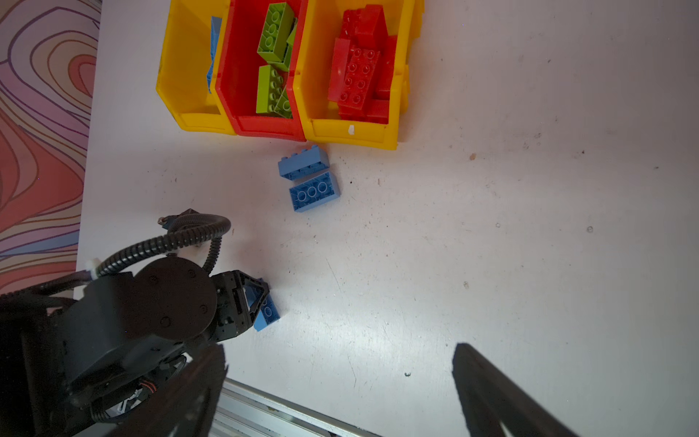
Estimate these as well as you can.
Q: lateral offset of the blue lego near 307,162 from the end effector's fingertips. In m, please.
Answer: 0.035 m left to line up with the blue lego near 307,162.
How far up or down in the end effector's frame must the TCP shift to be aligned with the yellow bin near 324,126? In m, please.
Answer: In gripper coordinates, the vertical correction needed to align with the yellow bin near 324,126 is 0.045 m up.
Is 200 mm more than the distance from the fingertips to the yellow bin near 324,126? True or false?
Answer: false
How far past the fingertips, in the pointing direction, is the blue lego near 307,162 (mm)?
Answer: It's 257 mm.
